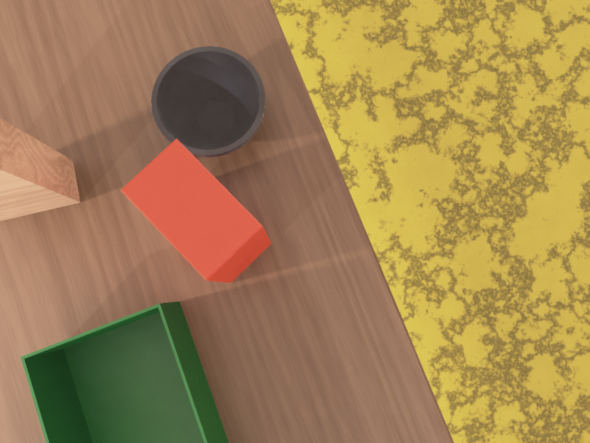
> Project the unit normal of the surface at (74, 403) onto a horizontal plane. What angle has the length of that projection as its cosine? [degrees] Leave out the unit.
0
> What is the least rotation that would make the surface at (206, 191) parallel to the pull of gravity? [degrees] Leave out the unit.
90
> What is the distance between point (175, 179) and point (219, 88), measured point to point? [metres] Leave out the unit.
0.133
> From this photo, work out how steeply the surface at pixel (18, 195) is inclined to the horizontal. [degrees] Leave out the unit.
90
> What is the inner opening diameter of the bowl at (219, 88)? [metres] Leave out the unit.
0.073
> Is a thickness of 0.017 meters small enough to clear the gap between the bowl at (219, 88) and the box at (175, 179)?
no
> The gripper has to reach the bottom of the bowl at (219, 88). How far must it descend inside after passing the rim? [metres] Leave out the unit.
0.036
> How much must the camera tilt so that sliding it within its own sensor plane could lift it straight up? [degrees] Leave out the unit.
82
